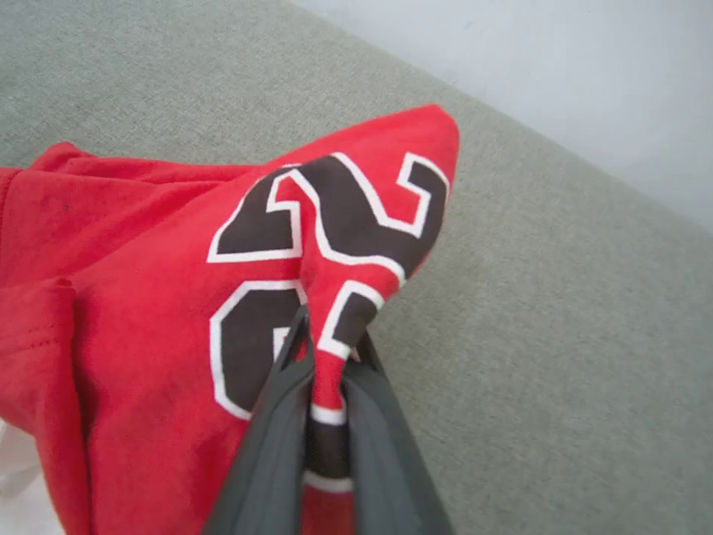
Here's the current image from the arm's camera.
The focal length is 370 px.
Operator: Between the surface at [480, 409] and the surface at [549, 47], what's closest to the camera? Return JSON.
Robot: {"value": "surface at [480, 409]"}
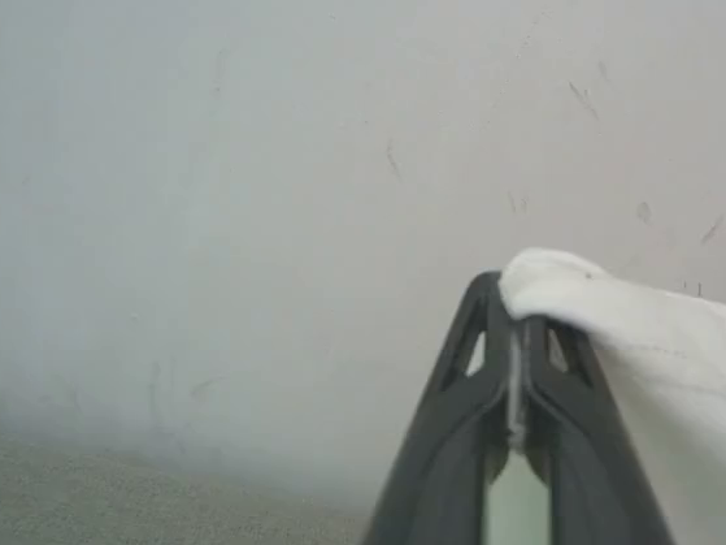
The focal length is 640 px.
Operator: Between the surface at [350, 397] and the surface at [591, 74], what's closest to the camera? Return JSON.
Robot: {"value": "surface at [591, 74]"}
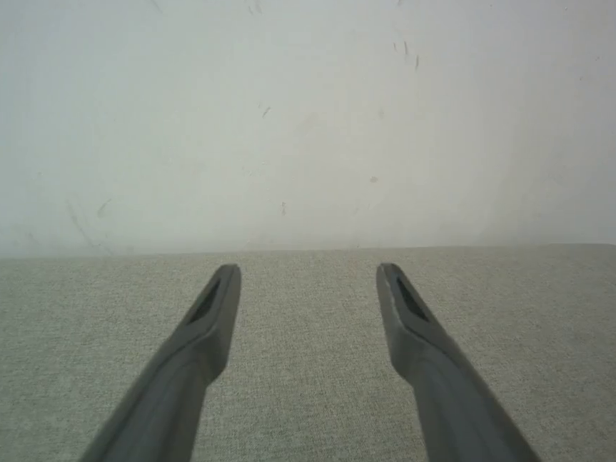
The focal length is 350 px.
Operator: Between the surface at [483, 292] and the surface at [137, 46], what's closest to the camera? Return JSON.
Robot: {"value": "surface at [483, 292]"}
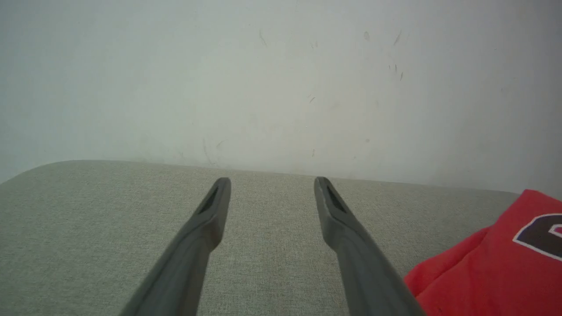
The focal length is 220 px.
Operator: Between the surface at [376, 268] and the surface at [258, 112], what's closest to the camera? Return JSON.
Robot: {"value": "surface at [376, 268]"}
